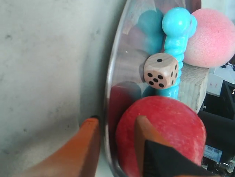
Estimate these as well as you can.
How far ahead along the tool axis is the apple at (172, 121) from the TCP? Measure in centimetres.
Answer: 1.8 centimetres.
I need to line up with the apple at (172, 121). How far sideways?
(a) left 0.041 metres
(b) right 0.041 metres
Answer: (b)
